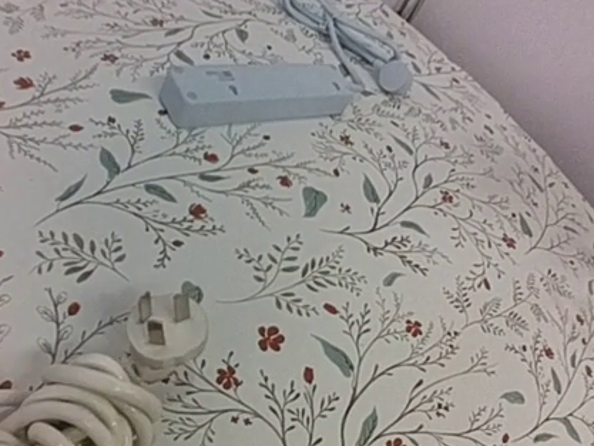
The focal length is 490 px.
**Suppose we store range-from-camera for the power strip and the white plug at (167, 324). Which gets the minimum of the two ranges, the white plug or the power strip? Return JSON.**
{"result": "the white plug"}

**Trimming the image from the top edge downward, which of the power strip or the white plug stays visible longer? Return JSON.**
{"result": "the white plug"}

**If the true camera distance of the white plug were mistakenly recorded as the distance of the power strip, would the recorded value for the power strip be too low or too high? Return JSON.**
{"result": "too low"}

